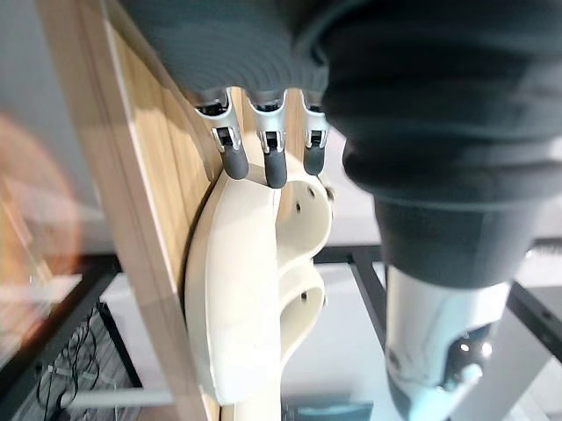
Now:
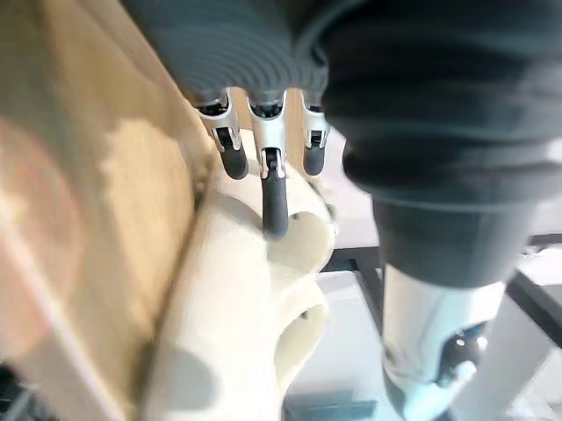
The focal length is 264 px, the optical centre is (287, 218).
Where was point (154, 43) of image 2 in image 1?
on the gripper
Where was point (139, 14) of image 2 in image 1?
on the gripper
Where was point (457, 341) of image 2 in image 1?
on the gripper
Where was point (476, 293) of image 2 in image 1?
on the gripper
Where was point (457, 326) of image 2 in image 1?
on the gripper
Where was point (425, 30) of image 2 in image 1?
on the gripper
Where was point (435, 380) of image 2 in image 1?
on the gripper
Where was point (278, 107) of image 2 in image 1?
on the gripper
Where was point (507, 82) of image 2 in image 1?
on the gripper
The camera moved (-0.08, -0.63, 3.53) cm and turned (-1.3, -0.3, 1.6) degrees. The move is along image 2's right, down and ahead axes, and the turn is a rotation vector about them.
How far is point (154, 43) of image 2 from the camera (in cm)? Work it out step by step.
In image 1: it moves with the camera, so can't triangulate
Depth by eye ≈ 6.1 cm
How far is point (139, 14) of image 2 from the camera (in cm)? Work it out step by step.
In image 1: it moves with the camera, so can't triangulate
Depth by eye ≈ 5.4 cm
